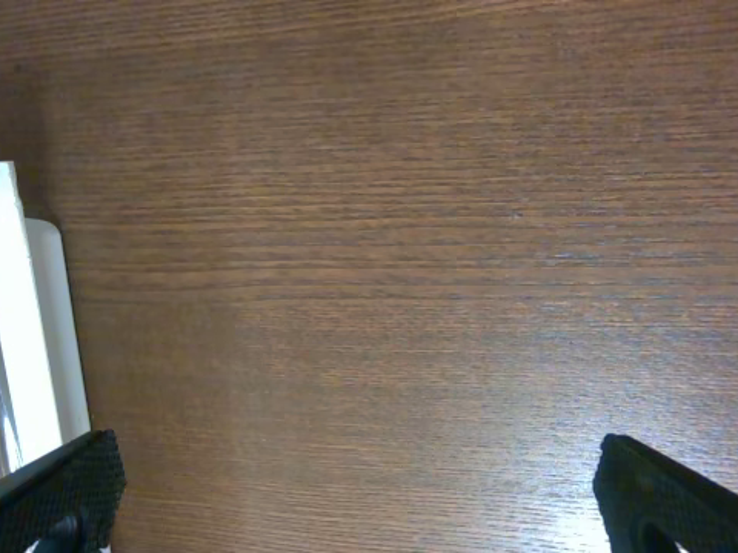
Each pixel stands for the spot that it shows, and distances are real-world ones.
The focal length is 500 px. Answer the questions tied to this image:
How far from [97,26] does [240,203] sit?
0.09 meters

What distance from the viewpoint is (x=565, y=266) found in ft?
0.62

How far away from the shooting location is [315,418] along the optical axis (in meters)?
0.22

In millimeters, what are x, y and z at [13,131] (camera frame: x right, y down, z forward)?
(-157, -64, 213)

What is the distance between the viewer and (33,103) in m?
0.21

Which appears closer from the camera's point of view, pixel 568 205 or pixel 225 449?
pixel 568 205

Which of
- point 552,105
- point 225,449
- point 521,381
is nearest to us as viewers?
point 552,105

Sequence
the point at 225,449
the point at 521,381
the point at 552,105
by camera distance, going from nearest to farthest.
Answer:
the point at 552,105 → the point at 521,381 → the point at 225,449

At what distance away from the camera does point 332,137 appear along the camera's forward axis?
19.3cm

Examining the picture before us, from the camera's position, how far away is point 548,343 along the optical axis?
0.20 metres

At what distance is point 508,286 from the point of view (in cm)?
19.4

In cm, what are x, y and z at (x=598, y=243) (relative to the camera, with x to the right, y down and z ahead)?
(8.5, -1.2, 18.6)

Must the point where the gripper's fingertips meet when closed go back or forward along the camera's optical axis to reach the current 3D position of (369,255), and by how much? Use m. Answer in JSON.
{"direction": "forward", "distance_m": 0.104}

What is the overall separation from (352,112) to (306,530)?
18.4 centimetres

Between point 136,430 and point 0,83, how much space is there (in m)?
0.17

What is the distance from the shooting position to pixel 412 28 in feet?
0.60

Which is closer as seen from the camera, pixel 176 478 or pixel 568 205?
pixel 568 205

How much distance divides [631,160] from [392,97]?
89mm

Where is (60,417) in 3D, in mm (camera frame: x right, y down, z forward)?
(-116, 53, 184)

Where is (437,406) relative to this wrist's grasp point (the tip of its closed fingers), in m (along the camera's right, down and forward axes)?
(0.031, 0.019, 0.112)

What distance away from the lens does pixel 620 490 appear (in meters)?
0.09

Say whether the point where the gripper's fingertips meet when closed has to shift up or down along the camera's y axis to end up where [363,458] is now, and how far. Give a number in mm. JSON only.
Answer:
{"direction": "down", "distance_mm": 44}

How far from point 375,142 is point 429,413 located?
11.2 cm

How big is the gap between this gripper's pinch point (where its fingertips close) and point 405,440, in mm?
123

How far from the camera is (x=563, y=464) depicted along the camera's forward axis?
20.3 cm

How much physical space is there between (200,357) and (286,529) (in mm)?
89
